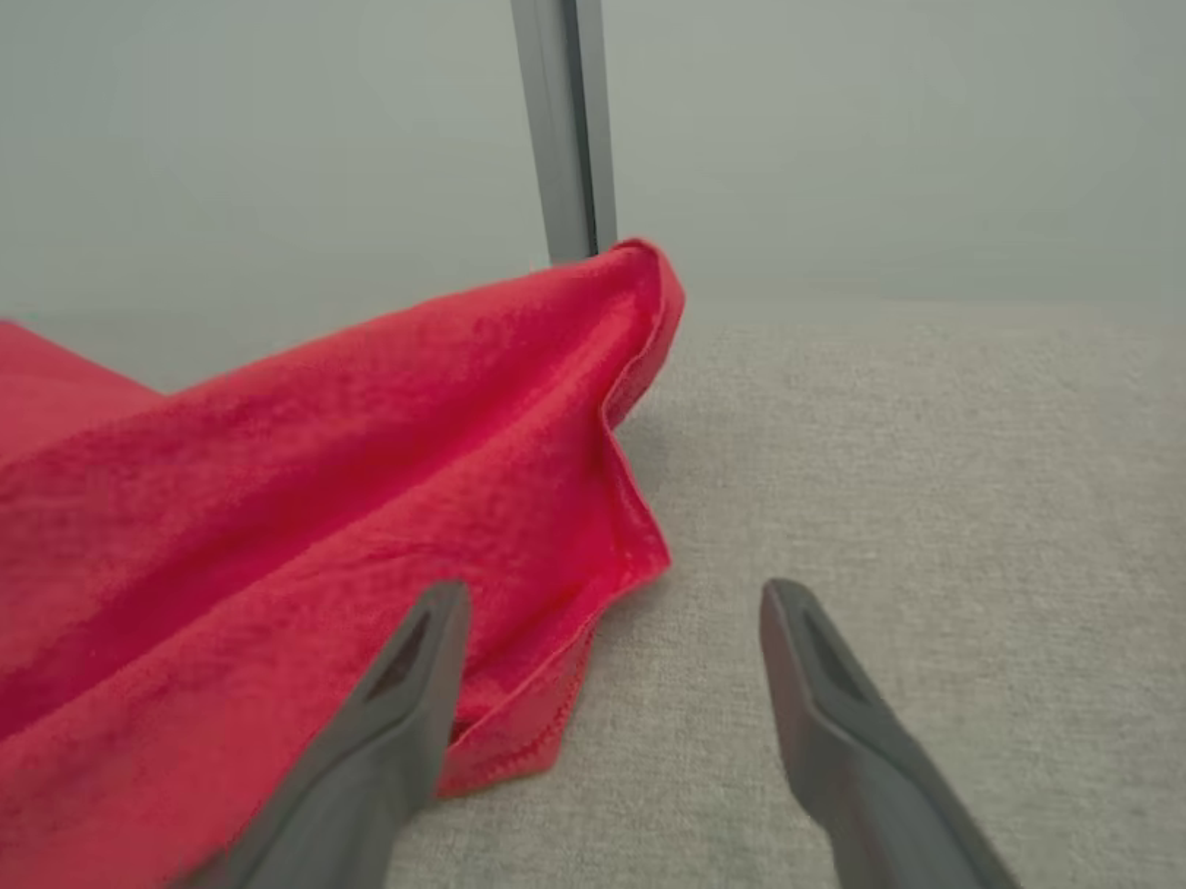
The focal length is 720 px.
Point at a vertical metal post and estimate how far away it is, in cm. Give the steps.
Pixel: (576, 62)
Edges: (526, 107), (606, 99)
Size in pixels = sqrt((606 - 526)**2 + (107 - 99)**2) = 80 px
Real size ~ 6.5 cm
Distance = focal length * real size / size in pixels = 720 * 6.5 / 80 = 58.5 cm
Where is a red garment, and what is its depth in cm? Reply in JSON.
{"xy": [44, 581], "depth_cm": 13.1}
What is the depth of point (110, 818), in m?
0.131
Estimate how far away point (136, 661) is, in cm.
13.5
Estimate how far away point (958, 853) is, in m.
0.066
